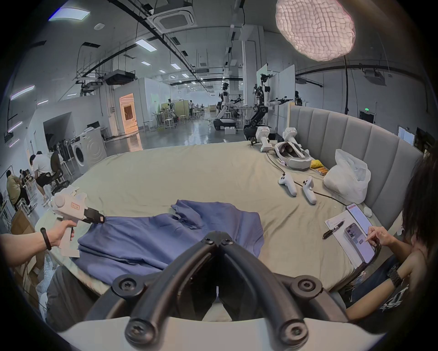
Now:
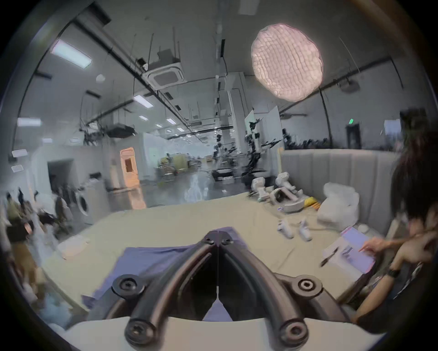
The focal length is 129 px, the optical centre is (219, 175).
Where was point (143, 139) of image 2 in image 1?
[144, 85]
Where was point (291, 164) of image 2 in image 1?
[301, 121]
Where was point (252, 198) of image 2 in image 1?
[254, 148]
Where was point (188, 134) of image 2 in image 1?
[193, 81]
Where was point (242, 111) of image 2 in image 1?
[255, 65]
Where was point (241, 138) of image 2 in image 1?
[249, 91]
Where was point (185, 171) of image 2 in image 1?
[187, 118]
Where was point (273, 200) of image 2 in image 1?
[277, 152]
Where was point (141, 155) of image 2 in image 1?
[141, 101]
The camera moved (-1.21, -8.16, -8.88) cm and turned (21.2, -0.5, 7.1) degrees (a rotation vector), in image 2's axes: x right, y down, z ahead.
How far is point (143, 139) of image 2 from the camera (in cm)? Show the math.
In image 1: (144, 85)
Lens distortion: too large to triangulate
Estimated depth ≈ 637.5 cm
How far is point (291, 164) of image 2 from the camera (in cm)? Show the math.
In image 1: (301, 121)
Lens distortion: too large to triangulate
Estimated depth ≈ 102.8 cm
